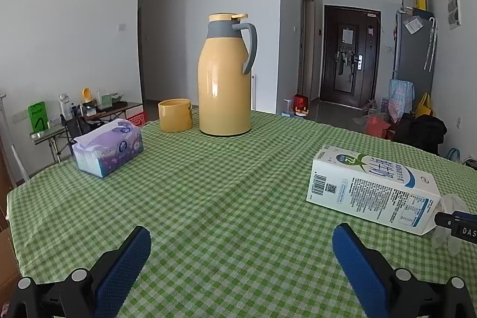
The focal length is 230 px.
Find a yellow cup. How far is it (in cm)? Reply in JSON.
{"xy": [175, 115], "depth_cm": 57.8}
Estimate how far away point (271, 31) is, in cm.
244.0
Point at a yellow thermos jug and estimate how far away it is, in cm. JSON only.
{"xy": [225, 78], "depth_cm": 50.6}
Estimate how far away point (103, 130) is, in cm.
42.4
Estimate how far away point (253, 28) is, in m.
0.454
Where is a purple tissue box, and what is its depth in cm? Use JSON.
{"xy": [108, 148], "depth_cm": 38.1}
